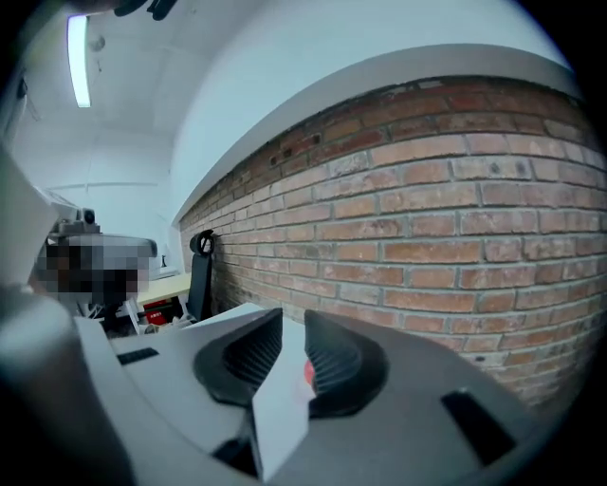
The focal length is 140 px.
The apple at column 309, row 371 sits 9.3 in from the camera.
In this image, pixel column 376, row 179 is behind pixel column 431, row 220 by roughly 2.5 in.
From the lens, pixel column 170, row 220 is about 66.5 in away.
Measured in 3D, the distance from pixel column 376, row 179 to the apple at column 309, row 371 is 18.0 in.
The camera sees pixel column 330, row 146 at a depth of 14.4 in.
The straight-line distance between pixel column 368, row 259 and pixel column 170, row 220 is 98.7 in.
